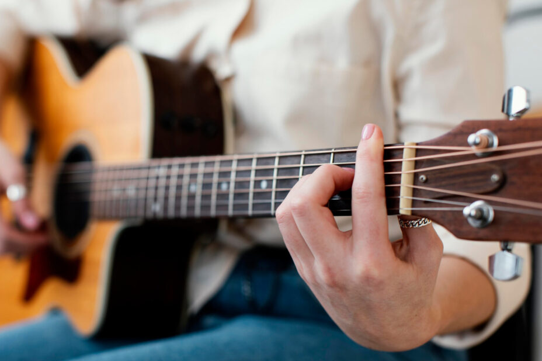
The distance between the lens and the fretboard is 54.7 centimetres.
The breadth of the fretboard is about 4.5 centimetres.
